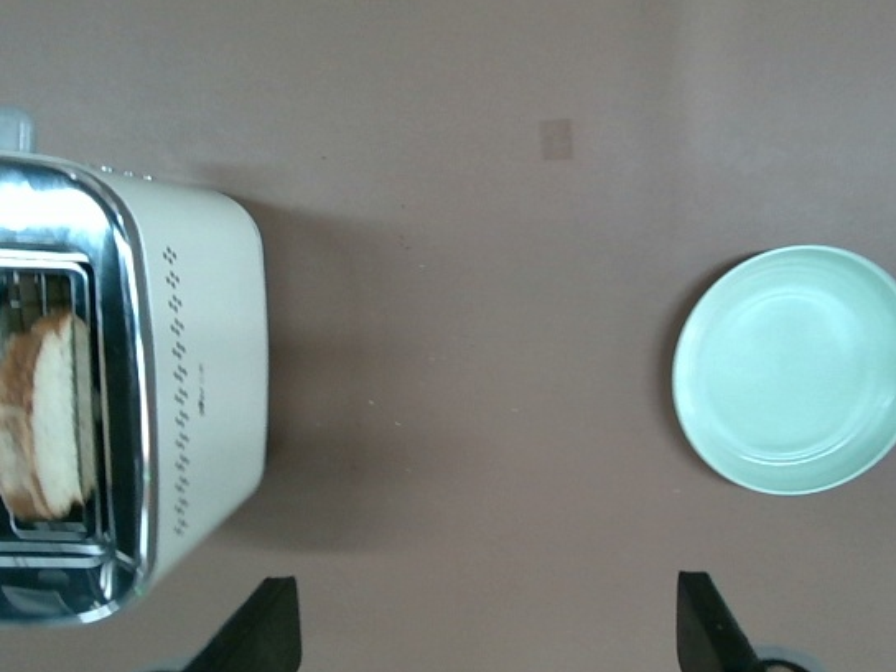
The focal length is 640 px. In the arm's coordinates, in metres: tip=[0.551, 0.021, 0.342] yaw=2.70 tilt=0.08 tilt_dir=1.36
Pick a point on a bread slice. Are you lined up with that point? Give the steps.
Bread slice: pixel (45, 369)
Where the gripper would land: (511, 355)
Error right in the picture ≈ -0.213 m
Error up in the picture ≈ 0.036 m (as if seen from straight overhead; perspective puts the point's pixel below the landing spot)
Picture right, in the arm's axes = (cos(yaw), sin(yaw)) = (cos(2.70), sin(2.70)) = (-0.904, 0.427)
Picture up, in the arm's axes = (-sin(yaw), cos(yaw)) = (-0.427, -0.904)
Move = error right · picture right + error up · picture up = -0.213 · (-0.904, 0.427) + 0.036 · (-0.427, -0.904) = (0.177, -0.123) m
Target = tip + move = (0.551, 0.021) + (0.177, -0.123) = (0.728, -0.102) m
Length of the move = √(0.177² + (-0.123)²) = 0.216 m
Lined up (within 0.02 m)? 0.216 ≥ 0.02, so no
